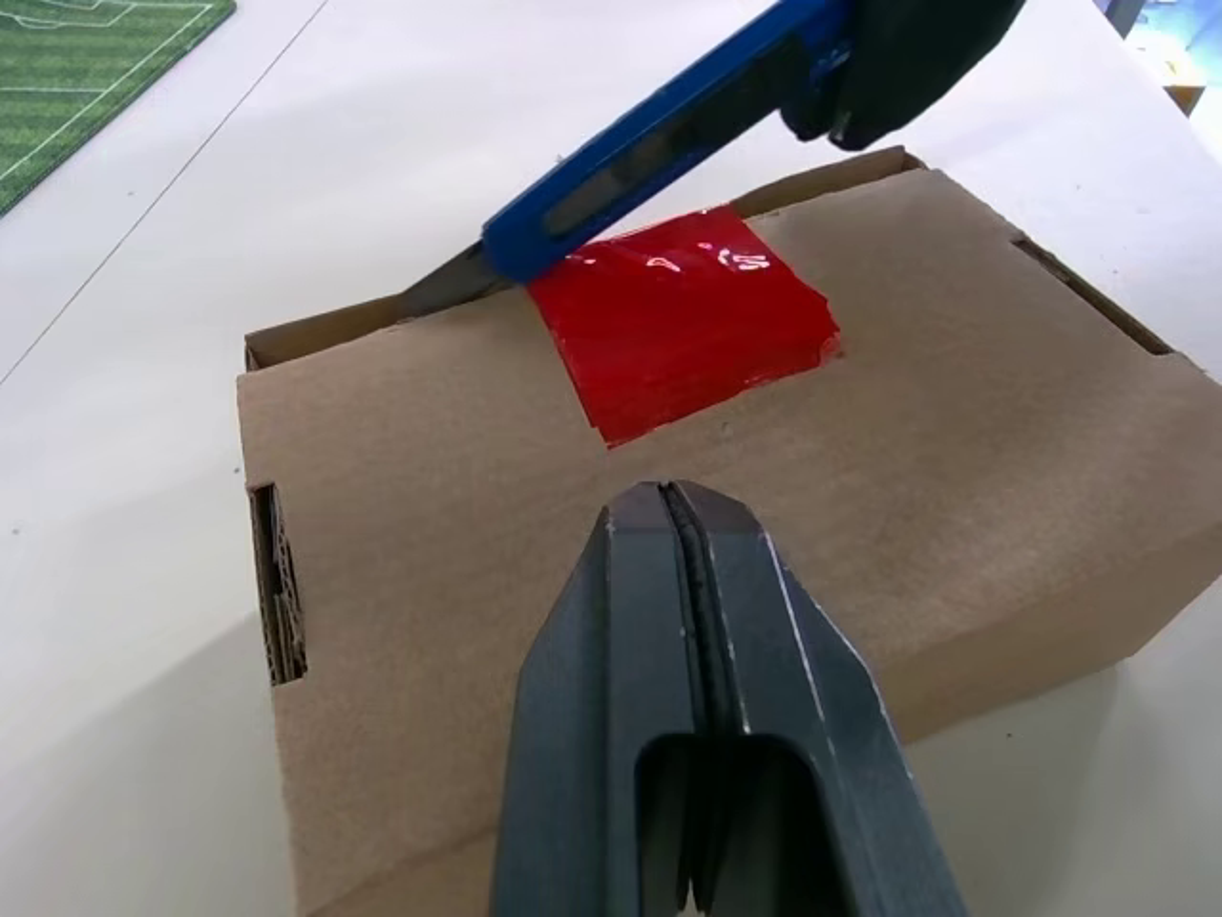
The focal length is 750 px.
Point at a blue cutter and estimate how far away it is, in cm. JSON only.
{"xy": [783, 52], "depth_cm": 13.5}
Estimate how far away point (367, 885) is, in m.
0.079
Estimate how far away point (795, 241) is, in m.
0.142
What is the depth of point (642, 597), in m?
0.067
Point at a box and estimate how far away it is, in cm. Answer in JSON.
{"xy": [990, 486], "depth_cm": 11.1}
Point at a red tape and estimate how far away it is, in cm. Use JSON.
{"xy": [673, 316], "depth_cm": 12.6}
